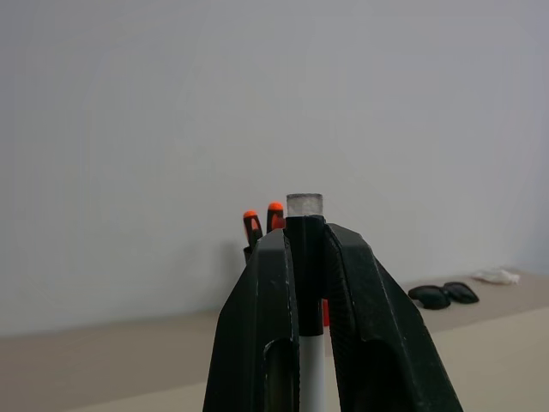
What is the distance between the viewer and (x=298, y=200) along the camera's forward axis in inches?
3.91

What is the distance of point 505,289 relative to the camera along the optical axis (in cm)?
67.3

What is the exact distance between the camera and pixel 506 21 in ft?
2.518

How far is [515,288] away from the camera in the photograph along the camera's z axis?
67.9cm

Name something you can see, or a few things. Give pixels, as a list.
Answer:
- wall (257,103)

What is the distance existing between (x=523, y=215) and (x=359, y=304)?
97.7cm

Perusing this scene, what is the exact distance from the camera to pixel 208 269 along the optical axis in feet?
1.668

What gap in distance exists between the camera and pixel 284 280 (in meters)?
0.068

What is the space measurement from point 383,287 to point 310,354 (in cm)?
4.0

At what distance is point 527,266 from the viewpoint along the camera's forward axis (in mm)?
854

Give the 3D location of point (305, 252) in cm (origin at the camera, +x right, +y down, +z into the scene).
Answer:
(0.8, 1.2, 9.3)

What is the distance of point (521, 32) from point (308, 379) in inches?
39.64

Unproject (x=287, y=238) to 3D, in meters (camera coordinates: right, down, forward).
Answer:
(0.003, 0.008, 0.095)

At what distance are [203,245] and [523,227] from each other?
79.8 centimetres

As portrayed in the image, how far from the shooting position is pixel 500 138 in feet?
2.556

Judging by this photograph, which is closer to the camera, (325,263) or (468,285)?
(325,263)
